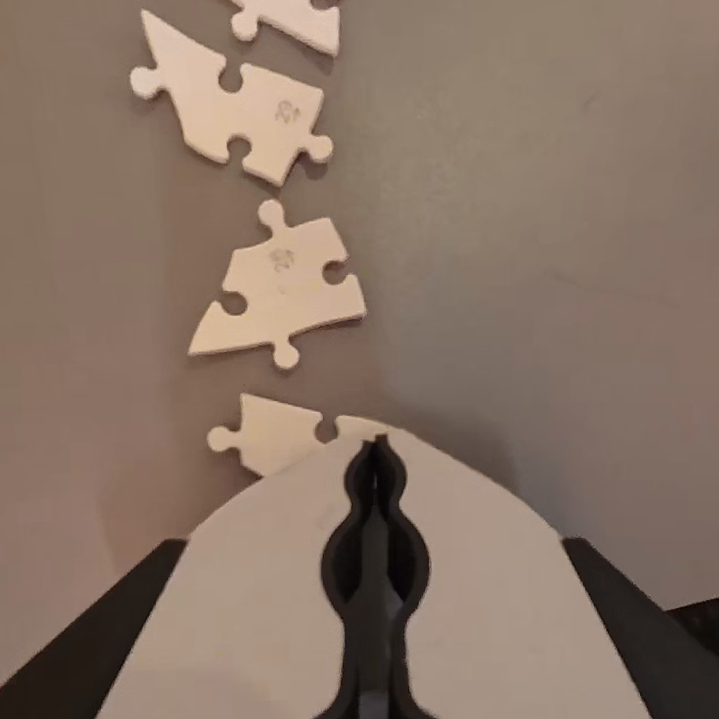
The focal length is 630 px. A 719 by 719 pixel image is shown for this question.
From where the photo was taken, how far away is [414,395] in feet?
0.50

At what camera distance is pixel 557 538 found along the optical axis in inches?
3.56

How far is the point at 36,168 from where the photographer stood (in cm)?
15.2

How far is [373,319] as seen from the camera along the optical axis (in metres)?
0.15

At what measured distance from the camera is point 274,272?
15.1cm

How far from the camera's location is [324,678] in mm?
67

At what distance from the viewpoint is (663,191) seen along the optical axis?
167mm

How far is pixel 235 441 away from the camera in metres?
0.14
